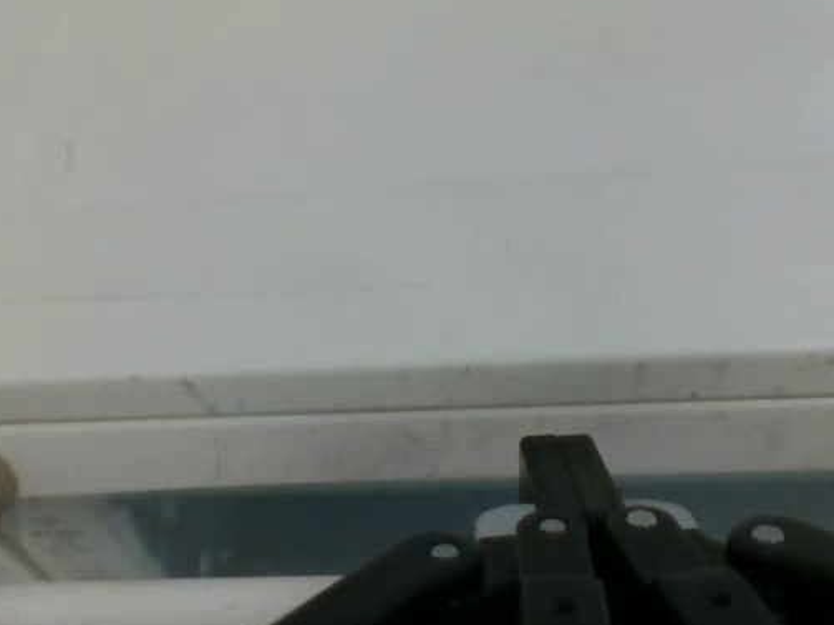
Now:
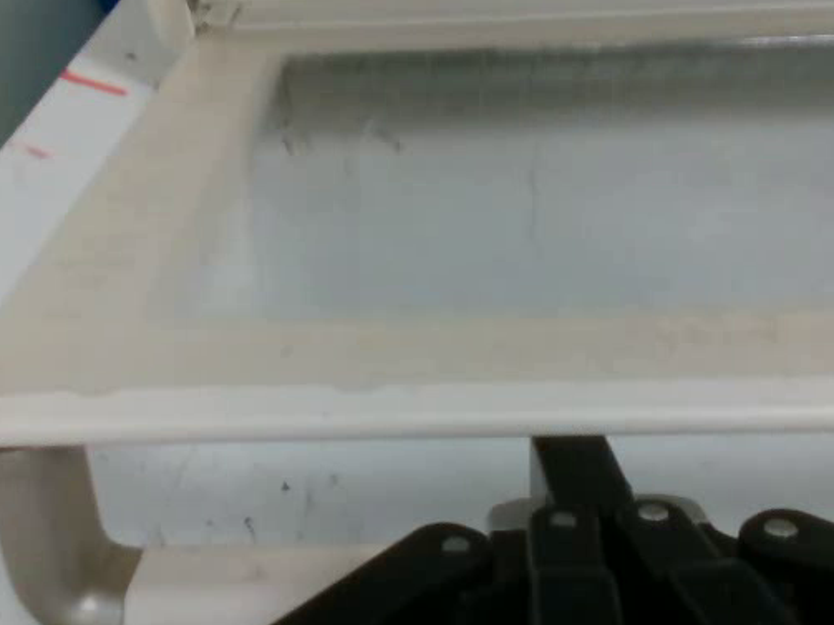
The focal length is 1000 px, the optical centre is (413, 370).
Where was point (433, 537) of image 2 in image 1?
on the gripper
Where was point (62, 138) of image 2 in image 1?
out of view
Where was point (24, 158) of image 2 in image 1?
out of view
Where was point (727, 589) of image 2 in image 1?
on the gripper
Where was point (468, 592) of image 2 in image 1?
moved
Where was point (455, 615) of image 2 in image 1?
moved
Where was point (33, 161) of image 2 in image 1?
out of view
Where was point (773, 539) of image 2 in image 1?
on the gripper
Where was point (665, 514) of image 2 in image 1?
on the gripper
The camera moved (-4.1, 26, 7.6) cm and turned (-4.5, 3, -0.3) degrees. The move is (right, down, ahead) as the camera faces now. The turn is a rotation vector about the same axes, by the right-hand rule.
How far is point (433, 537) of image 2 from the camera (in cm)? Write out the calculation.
In image 1: it moves with the camera, so can't triangulate
Estimated depth ≈ 14.3 cm
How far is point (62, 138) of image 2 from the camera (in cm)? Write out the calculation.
In image 1: out of view, so can't triangulate
Estimated depth ≈ 39.9 cm
